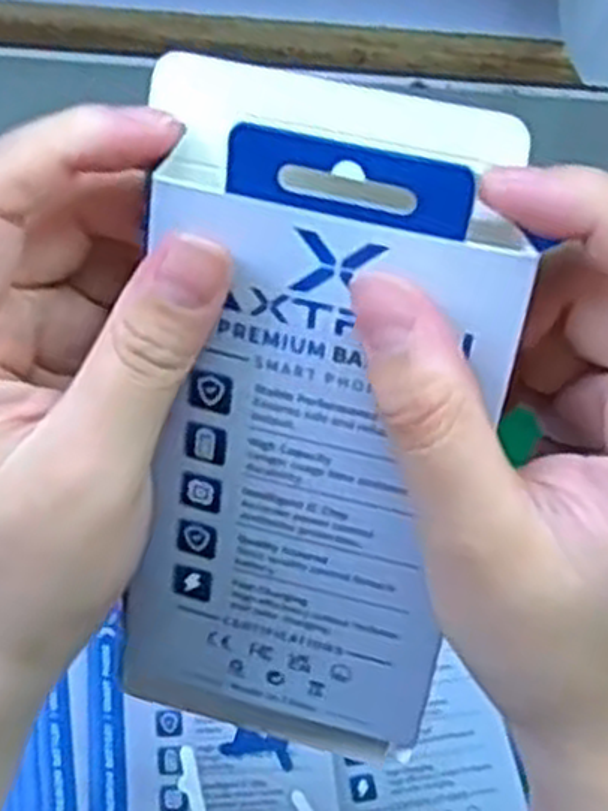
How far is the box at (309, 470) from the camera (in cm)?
24.7
